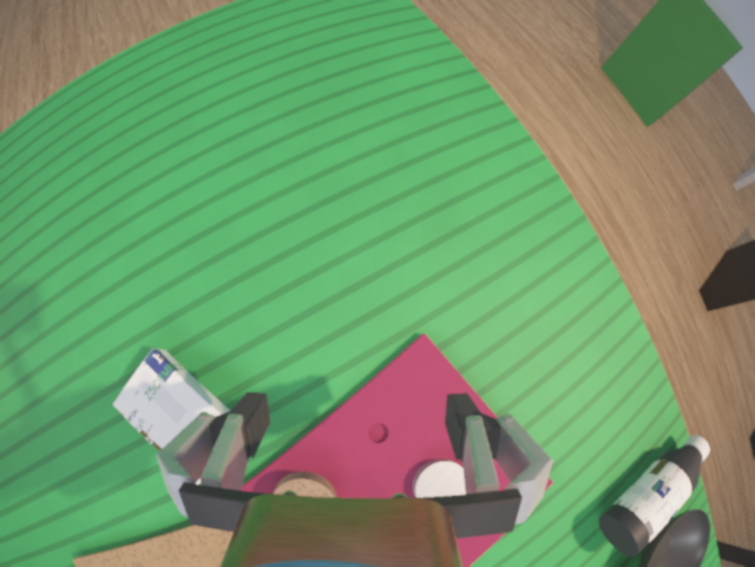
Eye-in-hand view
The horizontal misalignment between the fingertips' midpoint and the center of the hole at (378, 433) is 1.3 inches.
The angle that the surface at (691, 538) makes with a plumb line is 43°.
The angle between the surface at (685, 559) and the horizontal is 48°.
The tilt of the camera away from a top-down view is 15°.
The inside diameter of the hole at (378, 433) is 0.6 inches.
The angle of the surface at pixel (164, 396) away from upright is 90°.
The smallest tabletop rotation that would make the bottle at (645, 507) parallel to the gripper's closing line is 28°.
